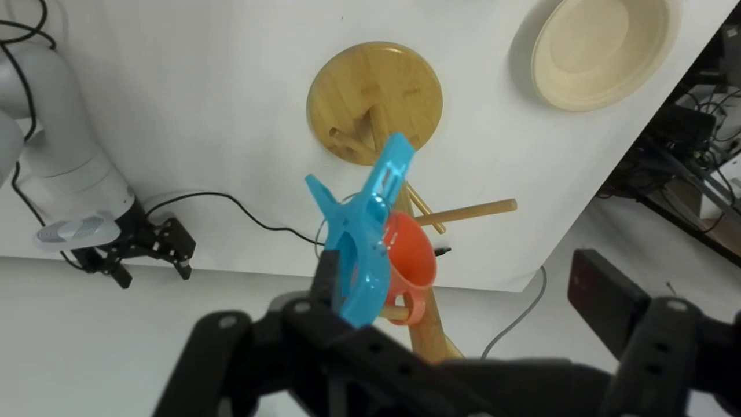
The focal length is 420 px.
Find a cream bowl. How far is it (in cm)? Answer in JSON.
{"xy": [602, 52], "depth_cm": 49.4}
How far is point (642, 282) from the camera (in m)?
1.027
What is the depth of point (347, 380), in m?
0.093
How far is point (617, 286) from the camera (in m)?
0.128
